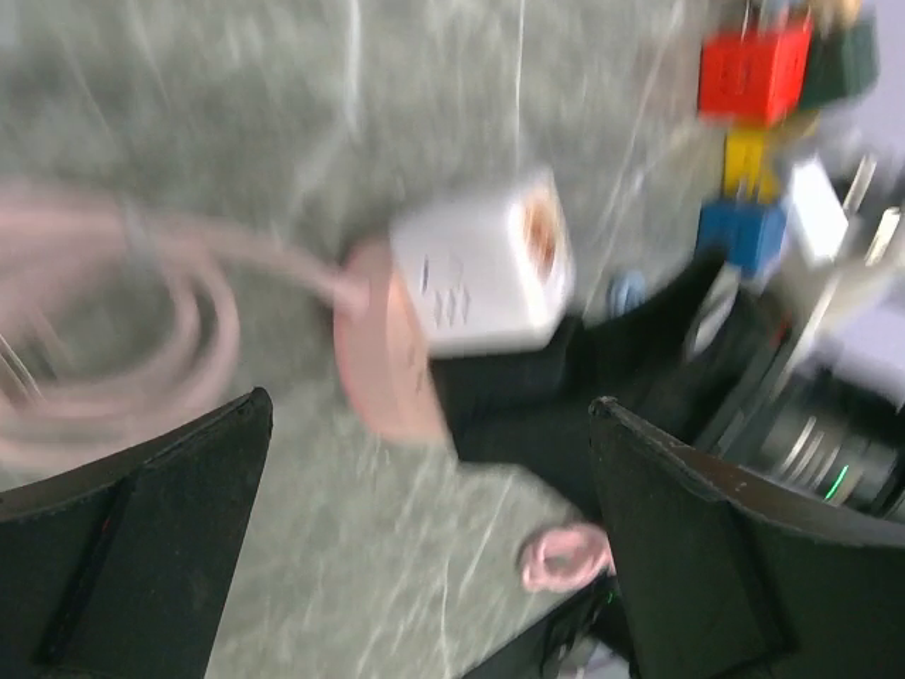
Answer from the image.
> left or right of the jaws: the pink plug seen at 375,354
Left!
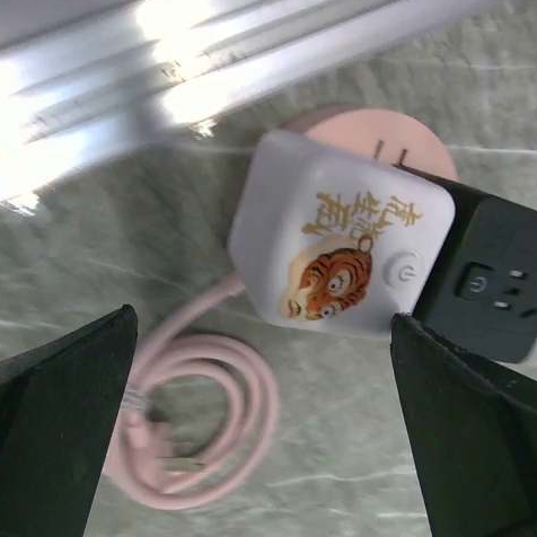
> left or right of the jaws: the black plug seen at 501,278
Right!
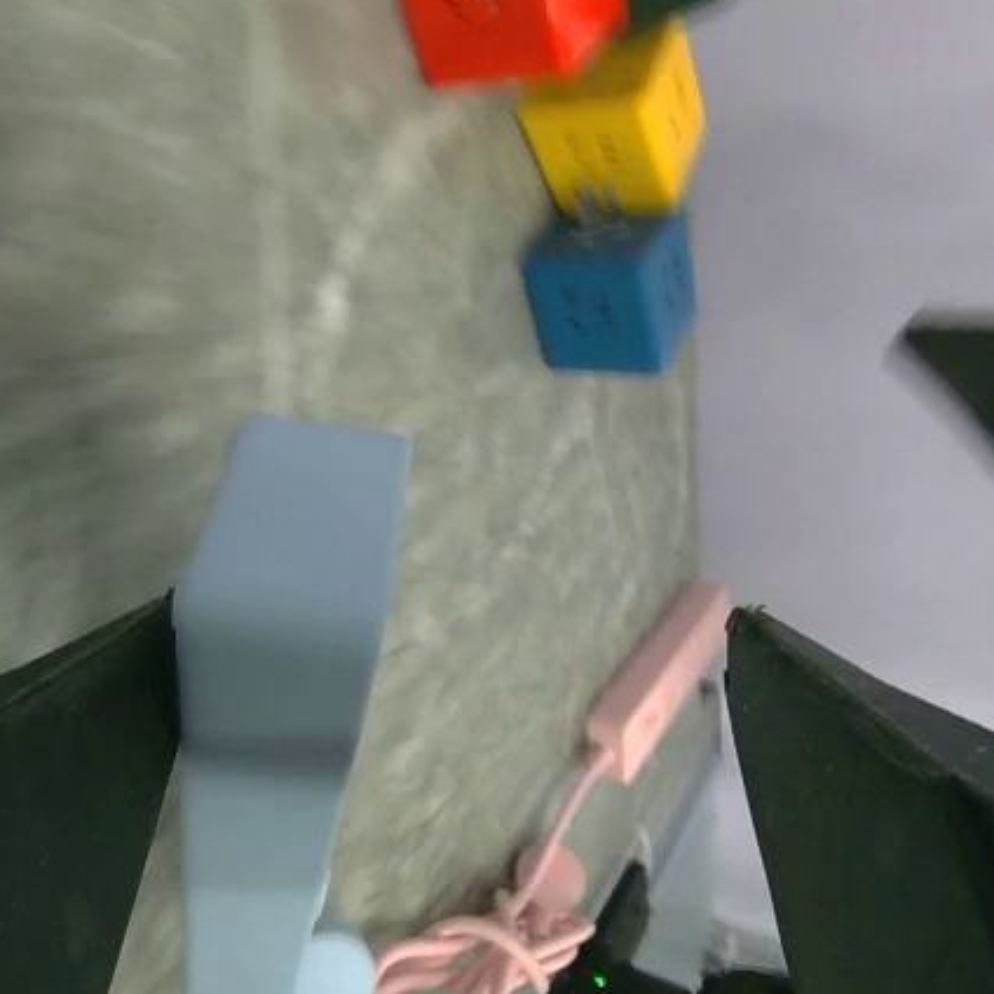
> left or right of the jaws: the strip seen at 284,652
Left!
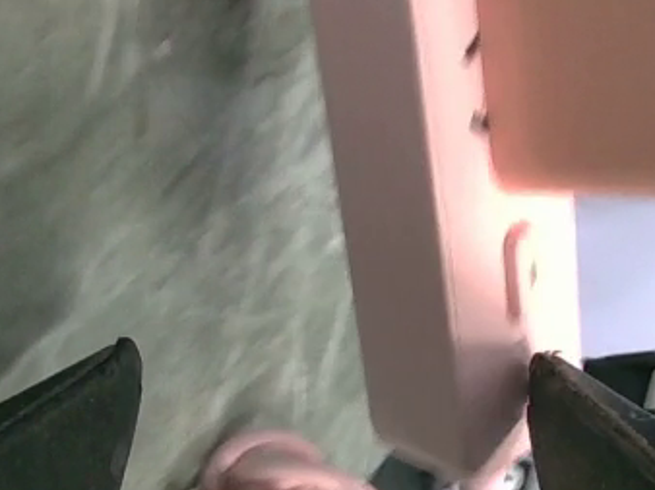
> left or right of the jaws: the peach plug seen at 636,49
Right!
